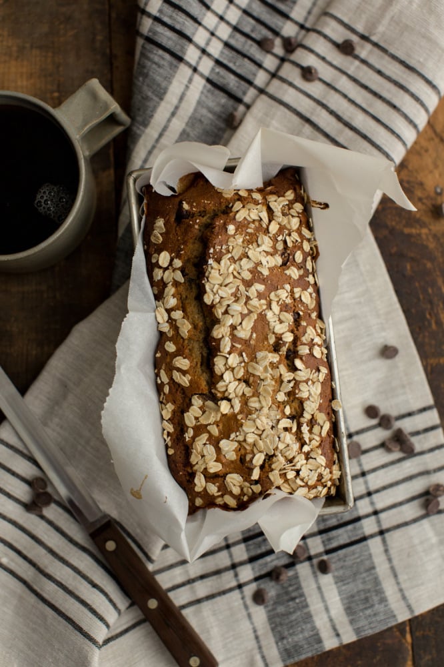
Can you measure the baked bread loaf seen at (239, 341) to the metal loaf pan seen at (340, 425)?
About 3.3 inches
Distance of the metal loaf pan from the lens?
About 22.5 inches
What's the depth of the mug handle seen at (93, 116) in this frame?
About 22.7 inches
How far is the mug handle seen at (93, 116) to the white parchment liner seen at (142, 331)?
About 5.5 inches
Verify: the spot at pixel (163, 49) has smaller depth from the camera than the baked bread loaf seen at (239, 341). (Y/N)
N
